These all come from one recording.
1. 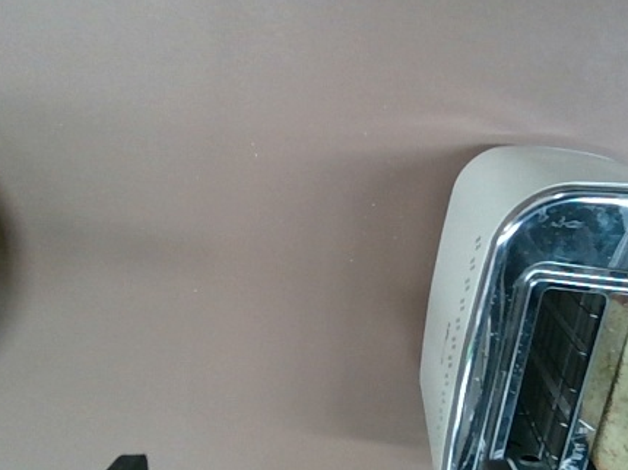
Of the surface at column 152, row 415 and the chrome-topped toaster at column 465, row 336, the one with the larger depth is the surface at column 152, row 415.
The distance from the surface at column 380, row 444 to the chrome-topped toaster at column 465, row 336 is 265 mm.
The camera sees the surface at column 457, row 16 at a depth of 429 mm.
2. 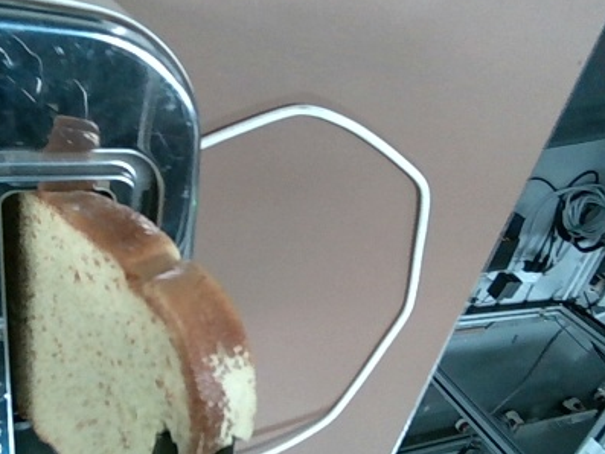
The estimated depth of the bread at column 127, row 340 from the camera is 151 mm.
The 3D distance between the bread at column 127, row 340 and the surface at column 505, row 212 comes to 512 mm.
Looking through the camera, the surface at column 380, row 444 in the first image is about 538 mm away.
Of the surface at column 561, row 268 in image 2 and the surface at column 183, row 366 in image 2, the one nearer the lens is the surface at column 183, row 366 in image 2.
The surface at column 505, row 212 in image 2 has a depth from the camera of 600 mm.
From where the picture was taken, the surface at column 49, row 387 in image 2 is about 197 mm away.
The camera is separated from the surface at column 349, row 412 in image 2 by 650 mm.
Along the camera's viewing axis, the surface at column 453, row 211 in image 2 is 562 mm out.
